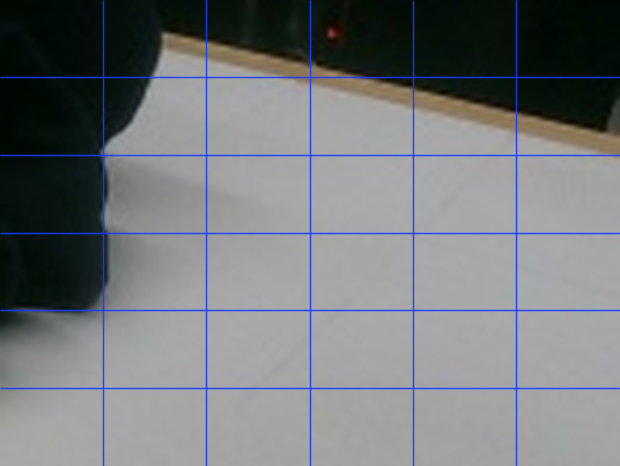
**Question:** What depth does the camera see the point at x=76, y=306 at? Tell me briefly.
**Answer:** Depth: 27.1 cm.

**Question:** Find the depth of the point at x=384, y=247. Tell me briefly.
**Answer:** The point at x=384, y=247 sits about 33.8 cm away.

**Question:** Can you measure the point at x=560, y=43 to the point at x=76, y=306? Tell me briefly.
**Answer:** 154.4 cm

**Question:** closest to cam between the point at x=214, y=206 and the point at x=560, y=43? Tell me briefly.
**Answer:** That's the point at x=214, y=206.

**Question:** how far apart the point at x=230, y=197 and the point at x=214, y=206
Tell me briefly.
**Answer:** I'd say 1.0 cm.

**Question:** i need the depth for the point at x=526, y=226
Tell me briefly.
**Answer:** Approximately 37.2 cm.

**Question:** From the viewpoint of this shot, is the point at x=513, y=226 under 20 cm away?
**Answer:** No.

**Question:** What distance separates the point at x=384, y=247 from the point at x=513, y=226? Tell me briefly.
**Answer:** I get 6.2 cm.

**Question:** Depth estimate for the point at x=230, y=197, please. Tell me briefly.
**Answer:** Maybe 36.4 cm.

